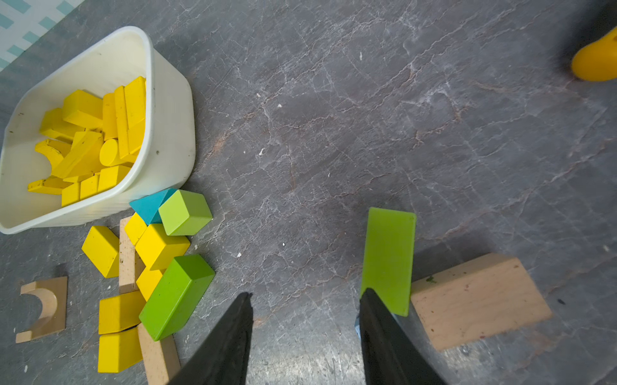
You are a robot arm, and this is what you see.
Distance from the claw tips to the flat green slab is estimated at 6.9 centimetres.
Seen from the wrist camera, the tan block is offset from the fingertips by 9.6 centimetres right.
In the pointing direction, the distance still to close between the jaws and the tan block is 1.9 centimetres.
